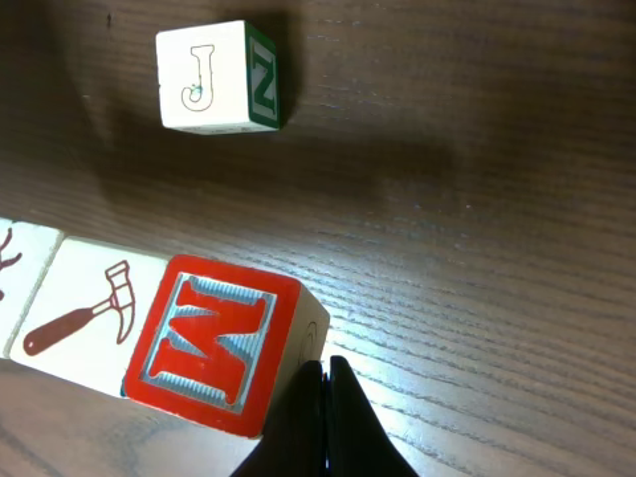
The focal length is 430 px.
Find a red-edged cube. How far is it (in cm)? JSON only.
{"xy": [233, 331], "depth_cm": 8.4}
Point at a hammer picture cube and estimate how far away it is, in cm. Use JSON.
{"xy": [84, 322], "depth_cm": 9.7}
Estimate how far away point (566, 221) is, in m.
0.14
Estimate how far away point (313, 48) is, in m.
0.15
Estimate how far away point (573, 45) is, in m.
0.13
